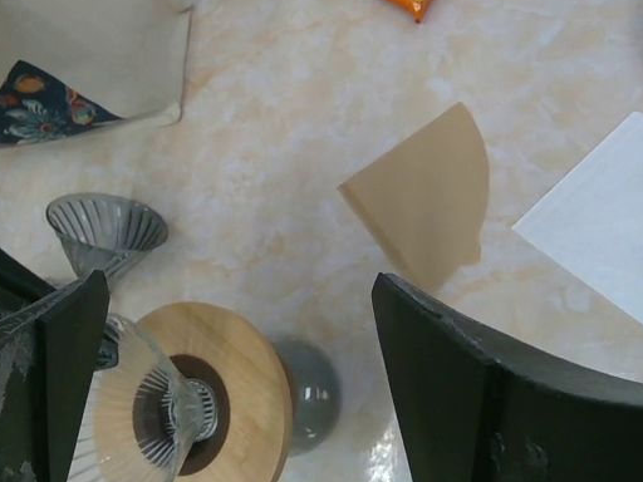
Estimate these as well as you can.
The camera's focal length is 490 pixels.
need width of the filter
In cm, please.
roughly 10.0cm
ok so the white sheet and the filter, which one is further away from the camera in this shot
the filter
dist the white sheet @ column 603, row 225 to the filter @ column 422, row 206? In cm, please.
roughly 11.8cm
